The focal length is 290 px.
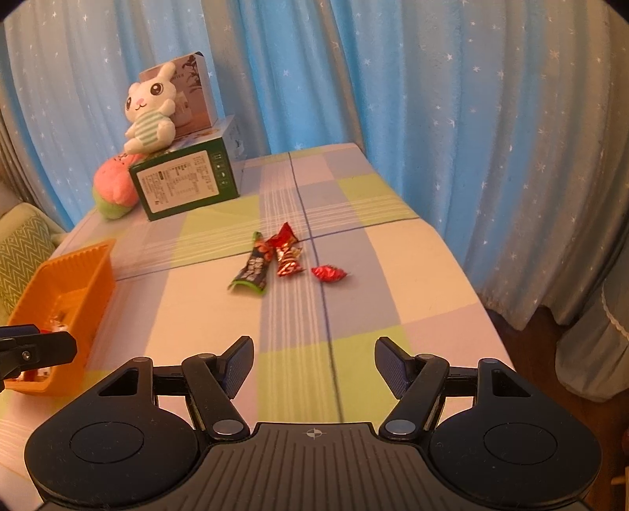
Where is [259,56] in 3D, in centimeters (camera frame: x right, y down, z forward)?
(-13.8, -55.5, 60.2)

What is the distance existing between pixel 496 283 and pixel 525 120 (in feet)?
2.181

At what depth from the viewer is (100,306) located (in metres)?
0.344

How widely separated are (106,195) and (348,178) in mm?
536

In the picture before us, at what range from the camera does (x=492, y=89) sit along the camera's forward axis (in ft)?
1.867

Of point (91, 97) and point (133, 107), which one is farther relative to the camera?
point (91, 97)

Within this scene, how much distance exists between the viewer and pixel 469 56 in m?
0.516

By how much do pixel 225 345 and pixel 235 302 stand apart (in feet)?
0.206

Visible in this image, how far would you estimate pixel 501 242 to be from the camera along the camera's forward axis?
36.11 inches

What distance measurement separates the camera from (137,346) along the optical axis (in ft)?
1.023

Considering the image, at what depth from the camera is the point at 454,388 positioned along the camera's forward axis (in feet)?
0.265

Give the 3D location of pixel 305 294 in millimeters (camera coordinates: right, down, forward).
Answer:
(-9, 26, 343)

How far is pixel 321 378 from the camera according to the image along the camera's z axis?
261 millimetres

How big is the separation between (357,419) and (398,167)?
0.773 meters

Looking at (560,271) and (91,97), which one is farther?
(560,271)

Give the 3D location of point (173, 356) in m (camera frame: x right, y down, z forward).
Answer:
(-0.157, 0.095, 0.297)

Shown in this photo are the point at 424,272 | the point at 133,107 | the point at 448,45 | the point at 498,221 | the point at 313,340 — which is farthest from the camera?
the point at 498,221

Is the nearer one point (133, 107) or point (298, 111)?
point (133, 107)

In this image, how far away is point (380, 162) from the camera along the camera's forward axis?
2.637 ft

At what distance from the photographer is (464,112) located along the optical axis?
0.624 meters

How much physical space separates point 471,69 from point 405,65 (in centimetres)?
18.0

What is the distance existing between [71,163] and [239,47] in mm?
973

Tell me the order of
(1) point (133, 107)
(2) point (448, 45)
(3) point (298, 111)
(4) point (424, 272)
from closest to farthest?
(4) point (424, 272) < (1) point (133, 107) < (2) point (448, 45) < (3) point (298, 111)
